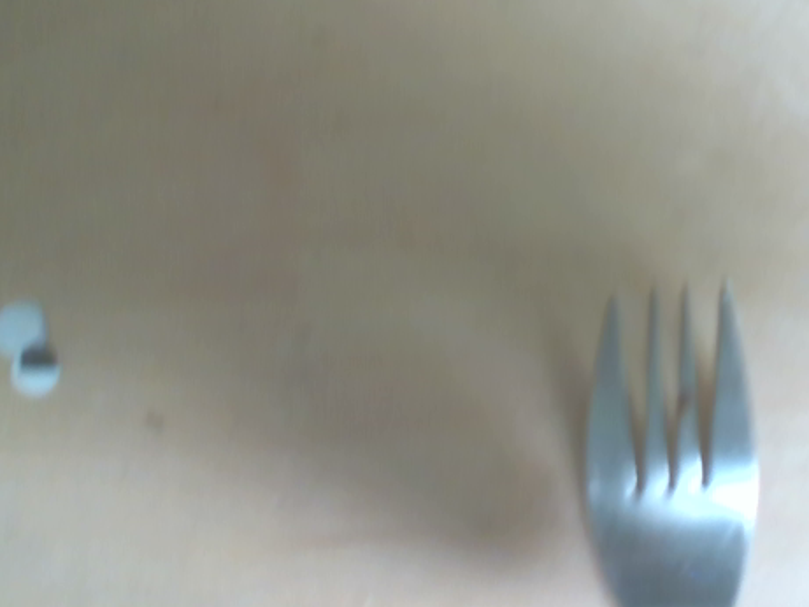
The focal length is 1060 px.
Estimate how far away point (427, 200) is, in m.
0.18
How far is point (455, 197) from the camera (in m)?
0.18
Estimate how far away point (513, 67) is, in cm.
18.4
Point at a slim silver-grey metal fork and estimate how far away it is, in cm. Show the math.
Position in the image: (669, 518)
Edge pixels: (587, 463), (755, 463)
Span in pixels = 755 - 587 = 168 px
True span ~ 2.8 cm
Depth = focal length * true span / span in pixels = 1060 * 2.8 / 168 = 17.7 cm
